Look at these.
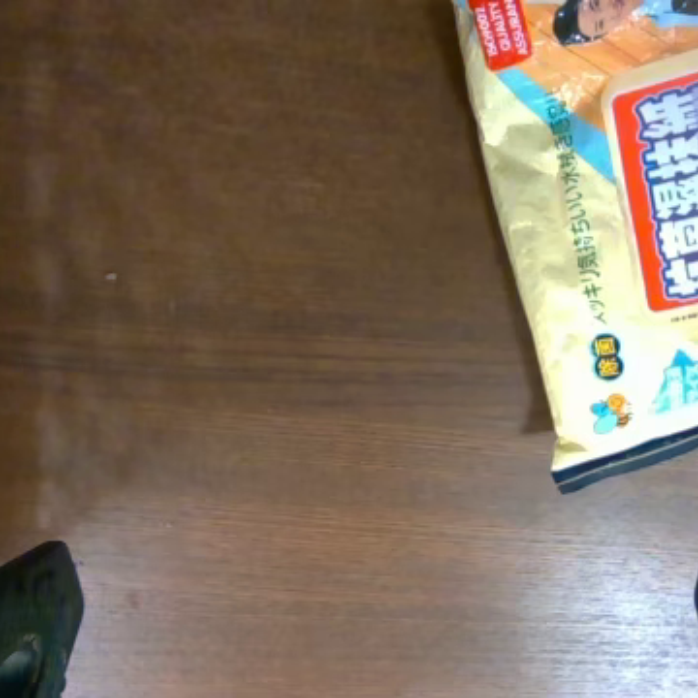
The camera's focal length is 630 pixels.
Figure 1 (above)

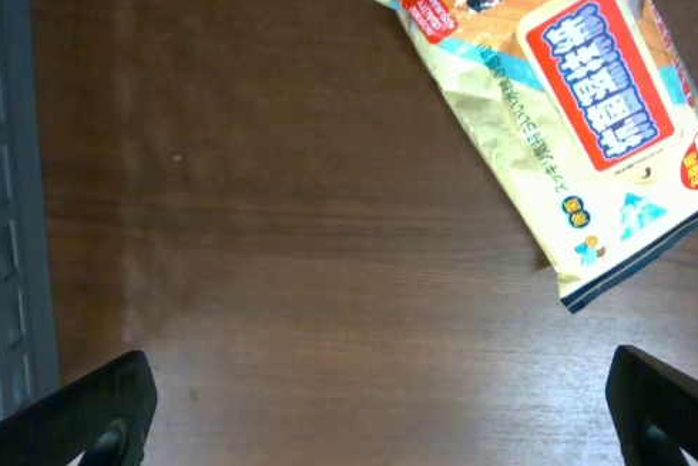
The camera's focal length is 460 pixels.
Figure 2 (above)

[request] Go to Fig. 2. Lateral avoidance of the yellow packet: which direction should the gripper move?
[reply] left
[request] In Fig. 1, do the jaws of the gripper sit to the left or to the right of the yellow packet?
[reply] left
